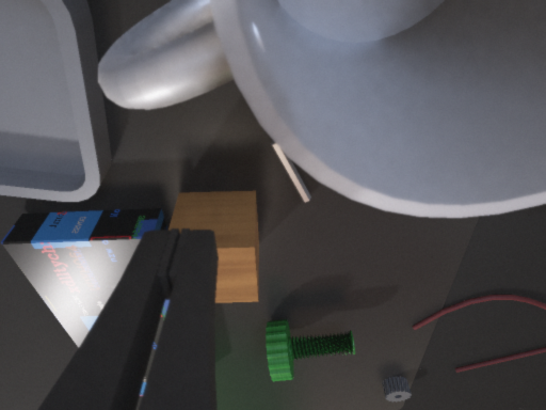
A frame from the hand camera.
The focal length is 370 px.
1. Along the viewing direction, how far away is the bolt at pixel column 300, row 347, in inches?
9.6
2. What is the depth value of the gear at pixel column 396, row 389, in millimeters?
314
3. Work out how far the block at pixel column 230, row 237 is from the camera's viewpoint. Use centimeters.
16.1
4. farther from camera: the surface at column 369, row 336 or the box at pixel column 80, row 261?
surface at column 369, row 336
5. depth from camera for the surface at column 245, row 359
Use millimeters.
297
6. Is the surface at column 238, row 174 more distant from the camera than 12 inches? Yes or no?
no
